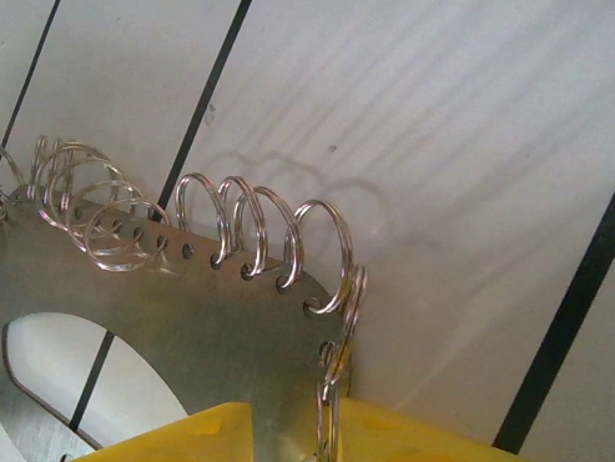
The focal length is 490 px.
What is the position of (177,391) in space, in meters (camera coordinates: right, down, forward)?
(-0.032, 0.040, 0.119)

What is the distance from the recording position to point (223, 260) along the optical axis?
117 millimetres

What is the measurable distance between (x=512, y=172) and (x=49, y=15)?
0.185 m

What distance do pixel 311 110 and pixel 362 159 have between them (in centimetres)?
1.9

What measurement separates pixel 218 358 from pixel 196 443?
0.139 ft

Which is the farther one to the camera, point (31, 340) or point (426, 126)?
point (31, 340)

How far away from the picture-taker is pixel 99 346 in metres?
0.138

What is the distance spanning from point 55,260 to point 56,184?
0.087ft

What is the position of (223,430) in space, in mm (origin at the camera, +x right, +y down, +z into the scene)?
(-13, 31, 76)

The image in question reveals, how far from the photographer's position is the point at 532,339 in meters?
0.083

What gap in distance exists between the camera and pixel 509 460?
67 millimetres

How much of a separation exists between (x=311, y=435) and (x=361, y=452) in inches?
1.24

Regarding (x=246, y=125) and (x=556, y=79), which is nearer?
(x=556, y=79)

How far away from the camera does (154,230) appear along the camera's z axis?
131 millimetres

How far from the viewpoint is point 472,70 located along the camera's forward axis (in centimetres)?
9.7

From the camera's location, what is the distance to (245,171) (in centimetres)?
12.2

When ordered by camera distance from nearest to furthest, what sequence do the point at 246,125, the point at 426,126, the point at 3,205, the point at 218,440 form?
the point at 218,440
the point at 426,126
the point at 246,125
the point at 3,205

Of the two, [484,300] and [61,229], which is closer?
[484,300]

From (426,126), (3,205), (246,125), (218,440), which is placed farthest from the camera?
(3,205)

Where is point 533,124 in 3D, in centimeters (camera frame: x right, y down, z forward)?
(4.0, -1.9, 9.0)

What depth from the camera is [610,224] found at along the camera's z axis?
81mm

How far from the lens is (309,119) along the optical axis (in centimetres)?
11.5
